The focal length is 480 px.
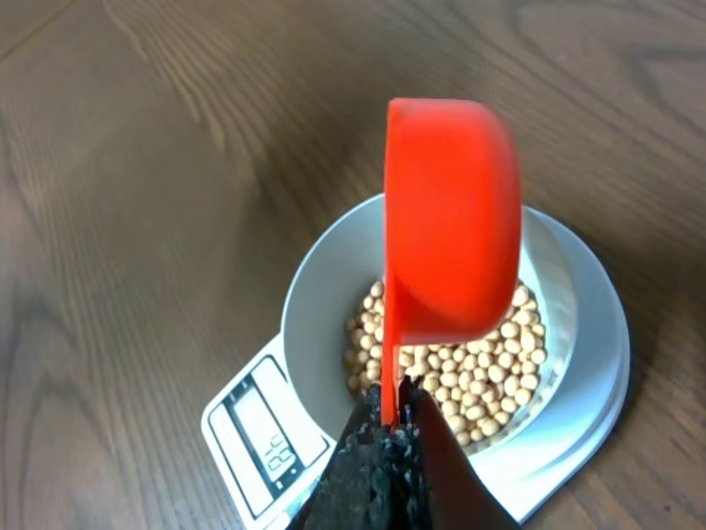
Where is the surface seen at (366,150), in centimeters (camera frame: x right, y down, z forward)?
(1.1, -8.5, 35.4)

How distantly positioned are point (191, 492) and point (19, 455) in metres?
0.15

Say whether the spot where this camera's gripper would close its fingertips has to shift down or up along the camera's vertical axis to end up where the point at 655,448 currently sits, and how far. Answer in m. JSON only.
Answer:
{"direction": "down", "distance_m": 0.047}

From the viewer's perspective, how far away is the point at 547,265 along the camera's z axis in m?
0.18

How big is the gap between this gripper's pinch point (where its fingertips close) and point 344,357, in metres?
0.13

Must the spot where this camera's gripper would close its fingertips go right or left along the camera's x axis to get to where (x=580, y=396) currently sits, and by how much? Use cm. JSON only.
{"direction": "right", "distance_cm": 8.8}

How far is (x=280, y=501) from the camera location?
24.2cm

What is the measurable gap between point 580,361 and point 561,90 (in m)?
0.20

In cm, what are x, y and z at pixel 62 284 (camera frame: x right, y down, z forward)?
(-24.5, 1.7, 41.7)

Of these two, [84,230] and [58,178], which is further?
[58,178]

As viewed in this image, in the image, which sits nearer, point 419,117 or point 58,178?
point 419,117

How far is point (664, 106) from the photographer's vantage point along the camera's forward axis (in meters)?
0.28

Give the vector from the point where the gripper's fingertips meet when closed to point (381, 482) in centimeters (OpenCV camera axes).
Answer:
(-0.1, -0.4, -2.8)

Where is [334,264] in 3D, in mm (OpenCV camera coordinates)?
(-8, 0, 226)

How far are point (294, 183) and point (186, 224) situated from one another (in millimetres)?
98

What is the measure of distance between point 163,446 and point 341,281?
16.9 cm

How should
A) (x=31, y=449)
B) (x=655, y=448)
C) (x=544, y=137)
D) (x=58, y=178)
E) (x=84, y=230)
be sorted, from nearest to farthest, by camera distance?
(x=655, y=448) < (x=544, y=137) < (x=31, y=449) < (x=84, y=230) < (x=58, y=178)

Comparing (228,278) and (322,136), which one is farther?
(322,136)

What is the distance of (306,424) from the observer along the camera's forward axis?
25.0 centimetres

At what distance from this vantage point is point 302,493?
238 mm

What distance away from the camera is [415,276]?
9.7 cm

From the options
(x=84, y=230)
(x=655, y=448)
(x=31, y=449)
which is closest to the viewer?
(x=655, y=448)

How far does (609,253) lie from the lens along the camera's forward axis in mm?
250

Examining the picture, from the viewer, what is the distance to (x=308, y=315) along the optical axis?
217 millimetres

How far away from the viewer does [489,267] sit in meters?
0.10

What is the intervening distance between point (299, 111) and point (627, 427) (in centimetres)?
32.9

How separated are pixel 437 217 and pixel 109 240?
1.293 ft
